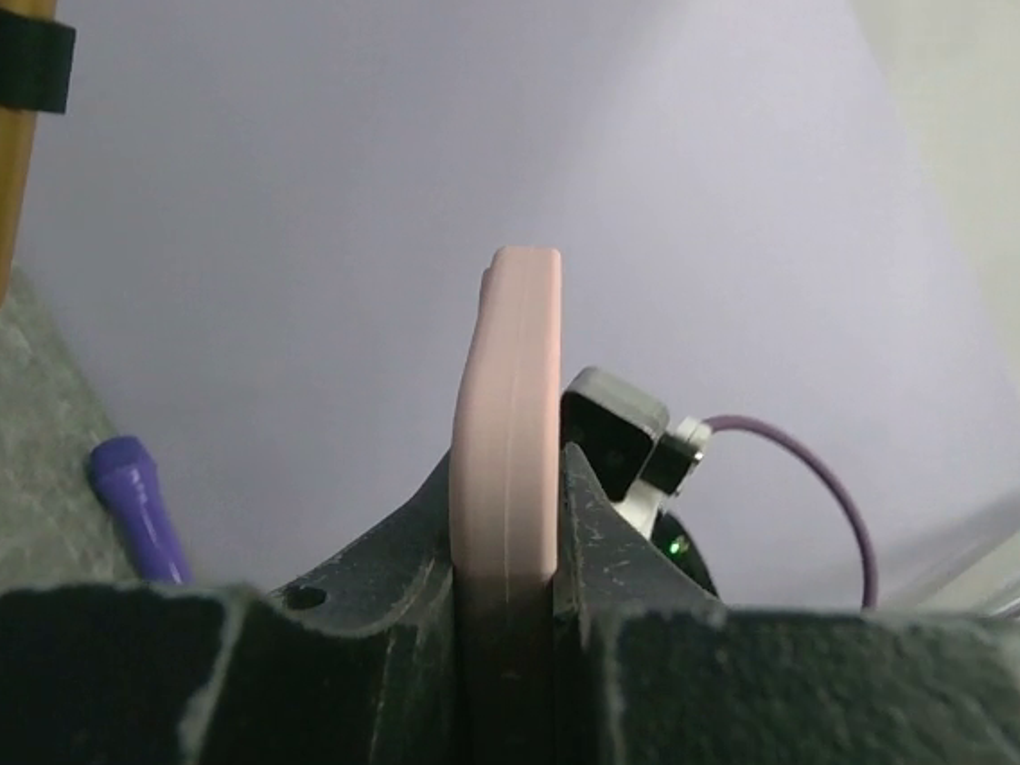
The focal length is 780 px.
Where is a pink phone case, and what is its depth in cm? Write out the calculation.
Position in the image: (503, 462)
Endpoints: (450, 514), (555, 518)
Apparent size = √((555 − 450)² + (518 − 514)²) = 105 px
True size ≈ 1.2 cm
Distance = focal length × true size ÷ apparent size = 780 × 1.2 ÷ 105 = 8.9 cm
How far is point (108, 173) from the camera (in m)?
0.758
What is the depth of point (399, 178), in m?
0.781
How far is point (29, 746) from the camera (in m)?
0.031
